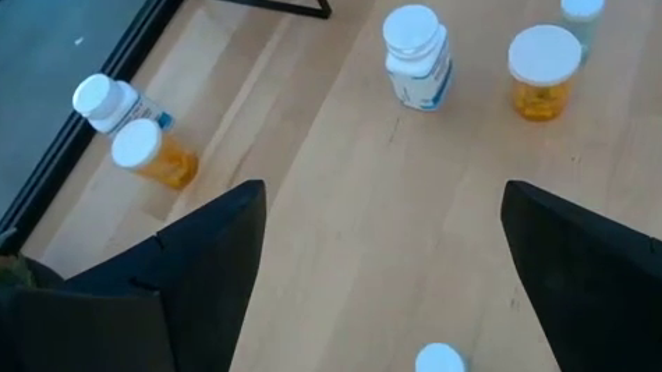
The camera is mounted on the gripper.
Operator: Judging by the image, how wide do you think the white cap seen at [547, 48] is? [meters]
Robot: Looks like 0.045 m.
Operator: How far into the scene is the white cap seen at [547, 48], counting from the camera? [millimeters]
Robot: Approximately 301 mm.
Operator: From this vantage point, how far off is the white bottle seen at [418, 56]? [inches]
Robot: 12.6 in, roughly.
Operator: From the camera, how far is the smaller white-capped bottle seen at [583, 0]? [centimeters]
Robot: 31.3 cm from the camera.
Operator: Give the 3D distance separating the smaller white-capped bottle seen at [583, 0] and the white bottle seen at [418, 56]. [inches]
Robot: Around 4.7 in.
